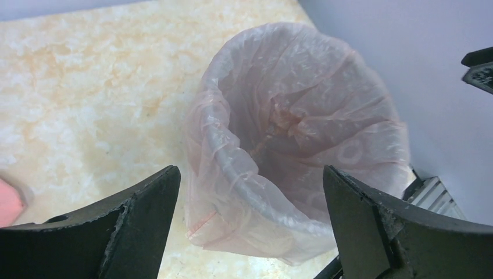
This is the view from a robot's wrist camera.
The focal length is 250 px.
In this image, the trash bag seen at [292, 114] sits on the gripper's right.
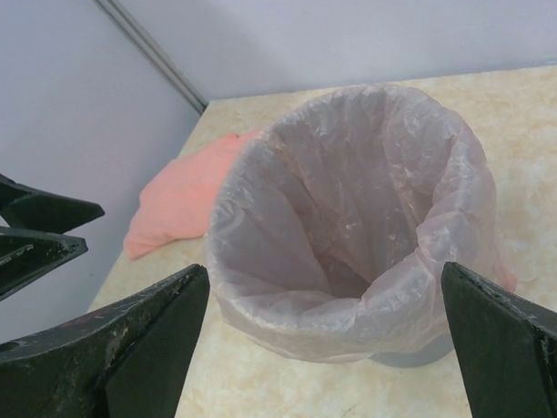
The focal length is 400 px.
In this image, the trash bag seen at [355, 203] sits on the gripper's right.
